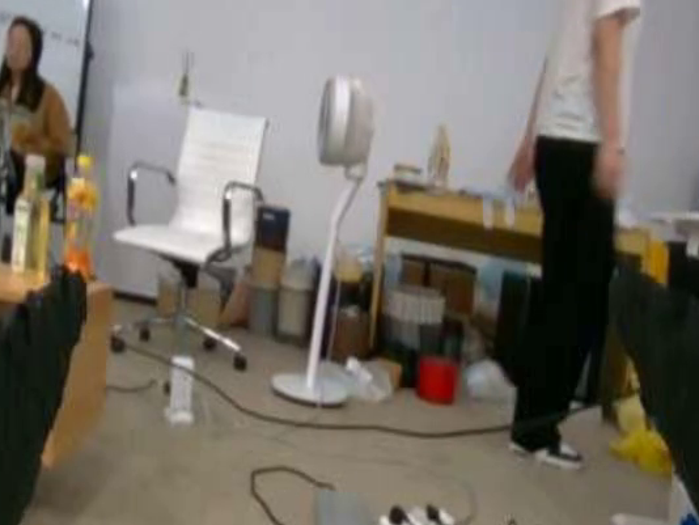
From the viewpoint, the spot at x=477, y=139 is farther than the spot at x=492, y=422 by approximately five feet.
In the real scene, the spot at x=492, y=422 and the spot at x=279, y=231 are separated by five feet, point to point.
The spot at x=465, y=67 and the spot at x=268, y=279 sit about five feet from each other.
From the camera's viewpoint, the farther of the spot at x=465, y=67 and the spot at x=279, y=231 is the spot at x=465, y=67.
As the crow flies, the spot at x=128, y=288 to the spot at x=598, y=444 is nine feet.
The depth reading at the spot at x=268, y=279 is twelve feet.
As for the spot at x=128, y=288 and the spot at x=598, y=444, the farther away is the spot at x=128, y=288.
